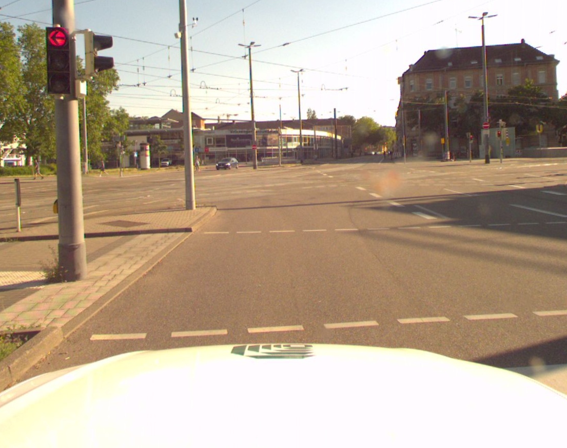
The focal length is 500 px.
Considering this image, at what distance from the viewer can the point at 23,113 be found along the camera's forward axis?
57.6 metres

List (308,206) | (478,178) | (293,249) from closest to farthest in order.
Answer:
(293,249)
(308,206)
(478,178)

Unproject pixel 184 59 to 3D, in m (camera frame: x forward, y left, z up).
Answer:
(13.17, 2.75, 4.48)

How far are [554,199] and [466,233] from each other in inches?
341

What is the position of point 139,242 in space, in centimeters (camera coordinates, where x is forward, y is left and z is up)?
(914, 265, -31)

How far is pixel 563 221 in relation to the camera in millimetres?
11608

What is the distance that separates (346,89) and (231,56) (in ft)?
43.6

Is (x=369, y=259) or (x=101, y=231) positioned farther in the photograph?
(x=101, y=231)

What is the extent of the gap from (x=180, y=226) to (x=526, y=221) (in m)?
7.75

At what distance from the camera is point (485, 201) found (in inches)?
642

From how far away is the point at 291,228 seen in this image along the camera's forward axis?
35.6 feet

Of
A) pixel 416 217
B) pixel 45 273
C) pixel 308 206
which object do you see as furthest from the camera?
pixel 308 206

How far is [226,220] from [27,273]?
5779 millimetres

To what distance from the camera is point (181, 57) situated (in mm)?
13150

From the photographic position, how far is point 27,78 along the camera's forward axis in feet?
191

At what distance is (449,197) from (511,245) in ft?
31.4

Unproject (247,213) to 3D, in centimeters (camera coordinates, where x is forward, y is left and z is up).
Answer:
(1368, 101, 32)

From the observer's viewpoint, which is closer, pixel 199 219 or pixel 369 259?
pixel 369 259

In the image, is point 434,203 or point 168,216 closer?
point 168,216

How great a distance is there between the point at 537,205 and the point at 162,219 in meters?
10.9

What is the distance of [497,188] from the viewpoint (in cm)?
2089

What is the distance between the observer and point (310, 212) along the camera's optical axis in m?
14.2

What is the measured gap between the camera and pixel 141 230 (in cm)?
1024
